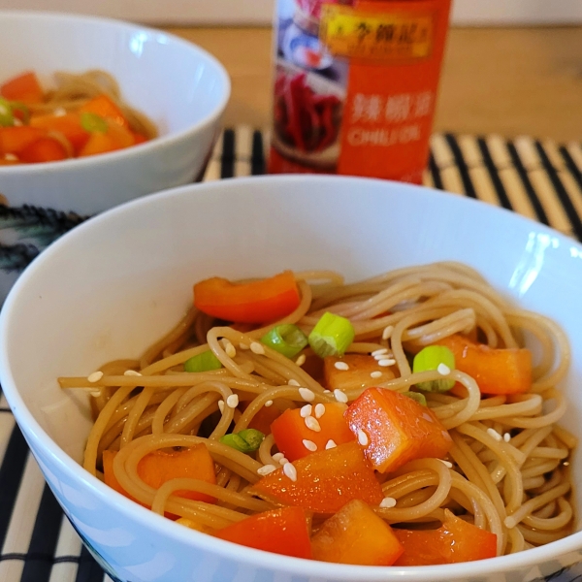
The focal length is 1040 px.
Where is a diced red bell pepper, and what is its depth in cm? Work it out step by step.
Location: (324, 481)
Opposite edges: (251, 490), (374, 474)
Size in pixels = sqrt((374 - 251)**2 + (490 - 474)**2) = 124 px
Real size ~ 2.5 cm
Distance = focal length * real size / size in pixels = 1040 * 2.5 / 124 = 21.0 cm
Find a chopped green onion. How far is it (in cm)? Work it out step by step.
Location: (285, 339)
Opposite edges: (262, 337), (307, 342)
Size in pixels = sqrt((307 - 262)**2 + (342 - 337)**2) = 45 px
Real size ~ 1.1 cm
Distance = focal length * real size / size in pixels = 1040 * 1.1 / 45 = 25.4 cm
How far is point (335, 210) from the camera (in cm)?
27.0
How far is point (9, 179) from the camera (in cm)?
24.6
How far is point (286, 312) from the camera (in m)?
0.260
